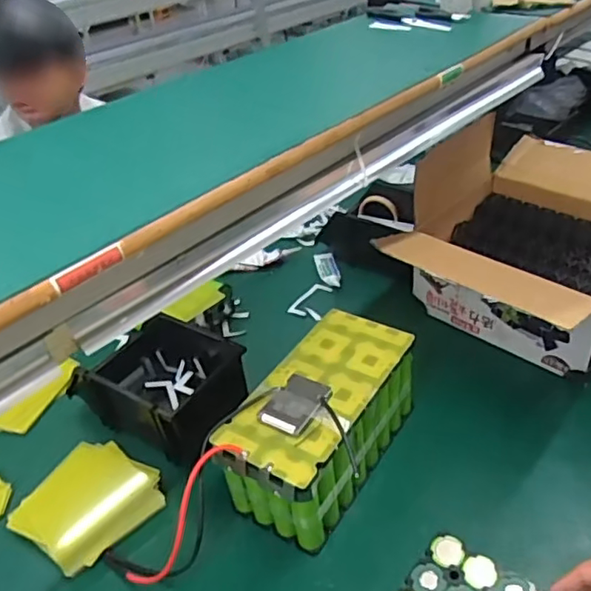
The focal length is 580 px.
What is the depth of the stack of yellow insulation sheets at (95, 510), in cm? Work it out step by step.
Edges: (59, 569), (159, 470)
Real span ≈ 18.5 cm
Span in pixels = √((159 − 59)² + (569 − 470)²) = 141 px
Distance from the camera = focal length × real span / span in pixels = 580 × 18.5 / 141 = 76.1 cm
